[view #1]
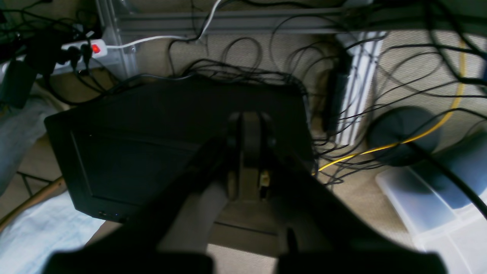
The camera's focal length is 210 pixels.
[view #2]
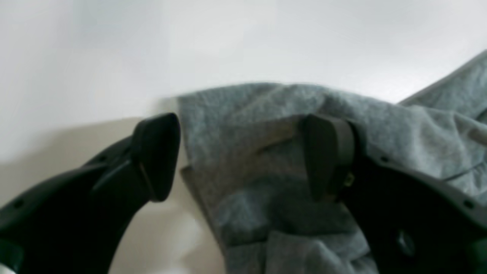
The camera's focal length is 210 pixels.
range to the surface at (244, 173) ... 0.111 meters.
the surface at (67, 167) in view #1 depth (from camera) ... 0.397 meters.
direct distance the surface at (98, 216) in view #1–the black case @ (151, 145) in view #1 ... 0.263 meters.
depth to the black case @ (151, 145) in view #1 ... 0.328 meters.
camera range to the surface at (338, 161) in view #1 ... 0.777 meters.
